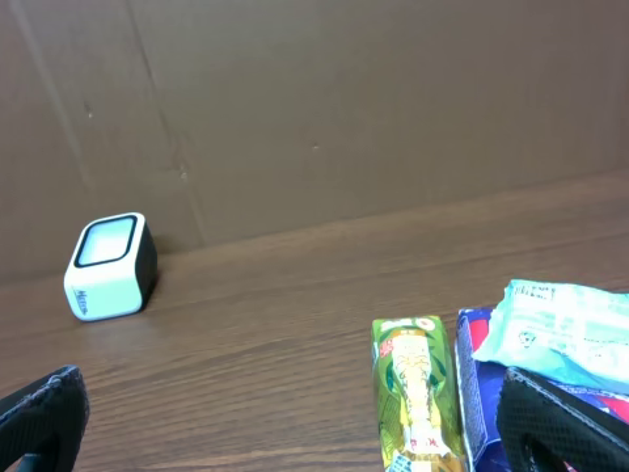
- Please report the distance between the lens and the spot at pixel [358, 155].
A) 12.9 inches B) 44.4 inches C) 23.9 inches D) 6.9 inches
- C
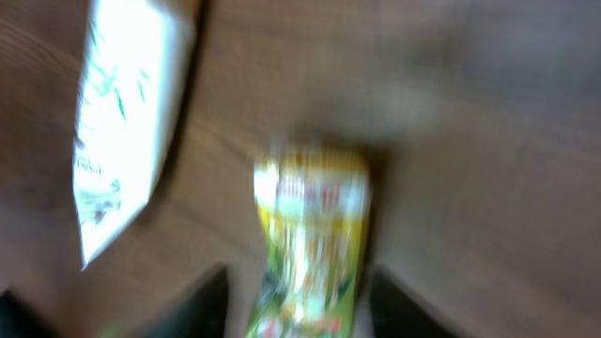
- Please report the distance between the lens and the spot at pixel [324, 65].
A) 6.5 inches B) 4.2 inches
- A
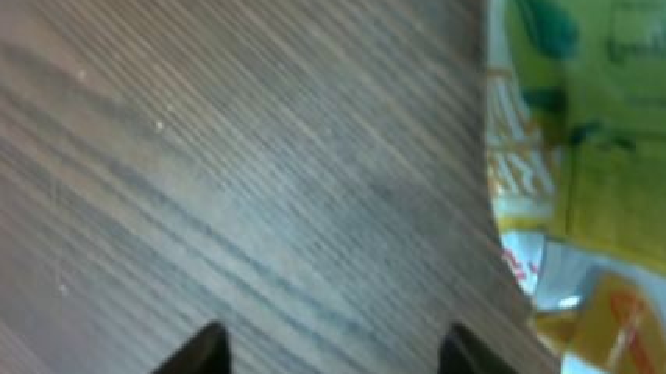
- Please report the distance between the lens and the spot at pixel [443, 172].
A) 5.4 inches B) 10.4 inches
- A
